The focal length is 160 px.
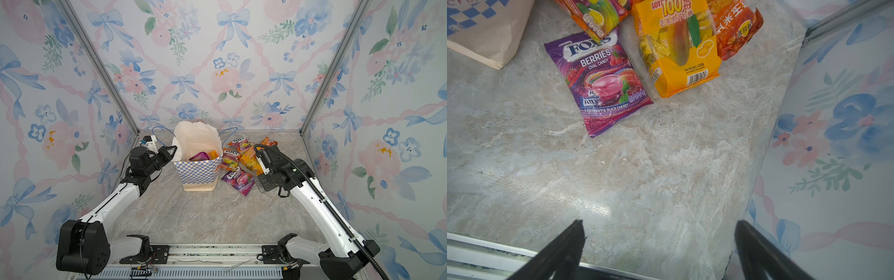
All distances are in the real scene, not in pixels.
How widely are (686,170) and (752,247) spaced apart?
0.917ft

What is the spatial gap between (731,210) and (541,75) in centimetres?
49.1

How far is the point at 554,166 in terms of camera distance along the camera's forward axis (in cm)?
28.8

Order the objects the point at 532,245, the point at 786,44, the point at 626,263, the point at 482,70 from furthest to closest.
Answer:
the point at 786,44
the point at 626,263
the point at 532,245
the point at 482,70

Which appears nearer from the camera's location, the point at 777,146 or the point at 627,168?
the point at 627,168

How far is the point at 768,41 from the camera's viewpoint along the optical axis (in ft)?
1.341

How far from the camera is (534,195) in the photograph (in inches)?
11.06

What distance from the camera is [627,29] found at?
0.316 metres

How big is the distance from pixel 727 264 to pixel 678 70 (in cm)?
45.6

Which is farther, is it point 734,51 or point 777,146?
point 777,146

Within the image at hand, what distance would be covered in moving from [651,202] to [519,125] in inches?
11.02

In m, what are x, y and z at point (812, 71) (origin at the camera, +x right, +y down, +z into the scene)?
(0.444, -0.185, 0.449)

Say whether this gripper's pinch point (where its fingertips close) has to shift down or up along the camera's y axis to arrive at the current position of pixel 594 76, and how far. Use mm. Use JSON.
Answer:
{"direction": "up", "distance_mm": 154}

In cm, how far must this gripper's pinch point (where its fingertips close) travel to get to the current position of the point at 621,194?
24.4

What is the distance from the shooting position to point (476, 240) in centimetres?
26.1

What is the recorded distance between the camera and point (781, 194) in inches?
15.85

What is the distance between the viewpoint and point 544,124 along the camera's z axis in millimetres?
282

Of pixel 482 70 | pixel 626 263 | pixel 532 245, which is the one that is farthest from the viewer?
pixel 626 263

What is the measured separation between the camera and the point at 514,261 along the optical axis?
27.7cm

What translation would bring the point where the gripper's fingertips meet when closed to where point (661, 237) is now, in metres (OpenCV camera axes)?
(0.007, 0.149, 0.252)

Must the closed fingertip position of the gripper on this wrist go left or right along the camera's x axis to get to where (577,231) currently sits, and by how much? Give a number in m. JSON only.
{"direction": "left", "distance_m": 0.042}

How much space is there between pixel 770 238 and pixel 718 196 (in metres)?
0.167

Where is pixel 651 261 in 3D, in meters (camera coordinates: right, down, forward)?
(-0.015, 0.247, 0.342)

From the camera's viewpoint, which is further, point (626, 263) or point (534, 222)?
point (626, 263)

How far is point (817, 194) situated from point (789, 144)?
5.46 inches

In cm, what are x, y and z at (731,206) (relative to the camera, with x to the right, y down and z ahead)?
(18.3, 15.5, 39.4)

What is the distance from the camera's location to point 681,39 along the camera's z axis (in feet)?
0.959
